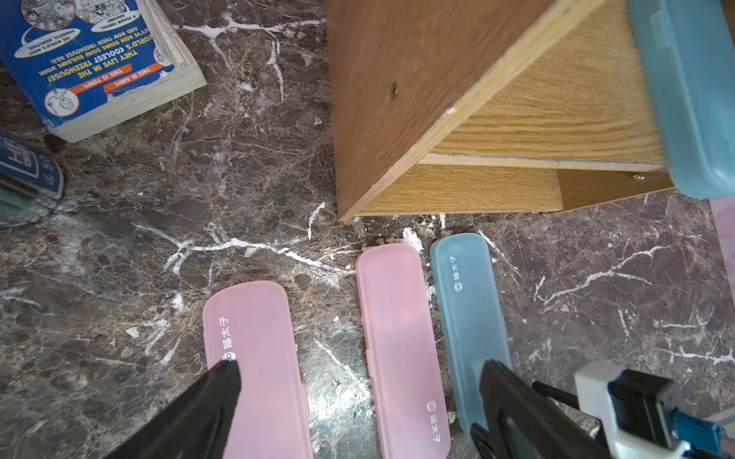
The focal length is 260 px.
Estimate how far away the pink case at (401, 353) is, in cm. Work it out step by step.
True size ≈ 7.7 cm
Edge pixels: (367, 359), (435, 348)
Size in the image = √((435 − 367)² + (359 − 348)²) = 69 px
Distance from the camera = focal length × true size ÷ size in the image = 260 × 7.7 ÷ 69 = 29.0 cm
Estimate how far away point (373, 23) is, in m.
0.176
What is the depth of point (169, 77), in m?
0.238
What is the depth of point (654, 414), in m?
0.165
